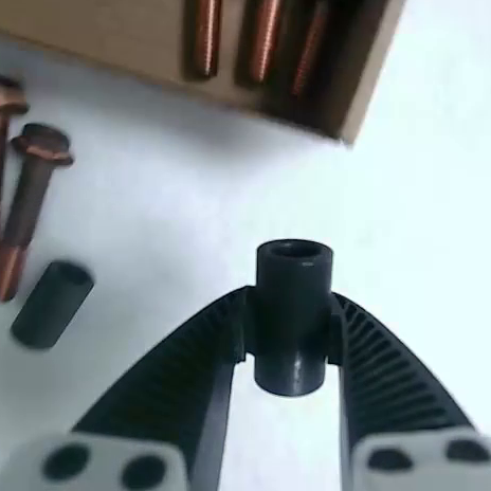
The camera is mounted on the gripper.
the upright black sleeve overall length: 4.2cm.
depth at the cardboard box: 16.3cm.
distance camera to the upright black sleeve: 11.8cm.
the upright black sleeve width estimate: 2.2cm.
straight-line distance the cardboard box at column 119, row 26 to the upright black sleeve at column 294, row 267: 10.9cm.
